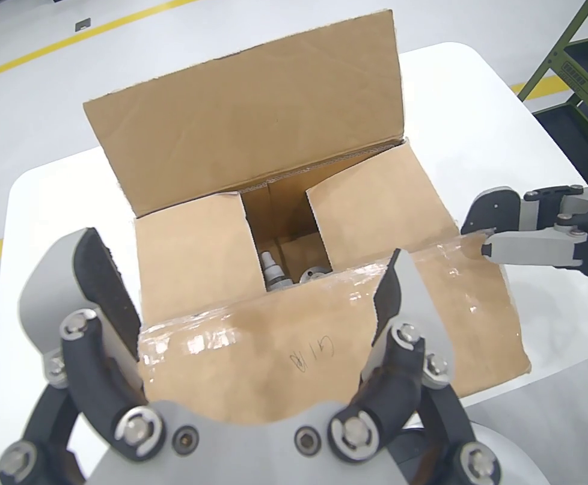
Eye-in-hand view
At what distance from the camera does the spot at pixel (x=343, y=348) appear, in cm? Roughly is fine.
Looks like 23 centimeters.
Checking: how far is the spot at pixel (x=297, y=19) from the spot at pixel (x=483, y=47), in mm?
Roughly 985 millimeters in a straight line.
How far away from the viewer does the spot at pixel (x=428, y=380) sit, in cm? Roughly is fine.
Looks like 9 centimeters.
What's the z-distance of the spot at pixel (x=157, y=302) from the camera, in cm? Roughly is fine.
Roughly 26 centimeters from the viewpoint.
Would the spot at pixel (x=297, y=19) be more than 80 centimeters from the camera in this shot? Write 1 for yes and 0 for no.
1
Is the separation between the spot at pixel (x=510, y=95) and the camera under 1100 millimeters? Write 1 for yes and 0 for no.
1
